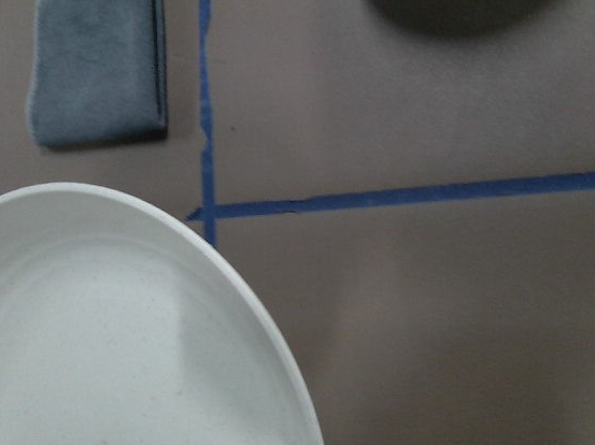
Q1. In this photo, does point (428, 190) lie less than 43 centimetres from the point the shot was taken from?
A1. yep

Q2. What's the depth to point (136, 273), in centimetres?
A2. 18.2 centimetres

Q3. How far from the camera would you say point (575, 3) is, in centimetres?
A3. 29.7 centimetres

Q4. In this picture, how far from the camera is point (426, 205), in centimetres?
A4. 30.9 centimetres

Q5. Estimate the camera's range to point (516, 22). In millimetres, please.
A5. 304 millimetres

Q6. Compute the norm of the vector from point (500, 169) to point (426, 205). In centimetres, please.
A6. 4.7 centimetres

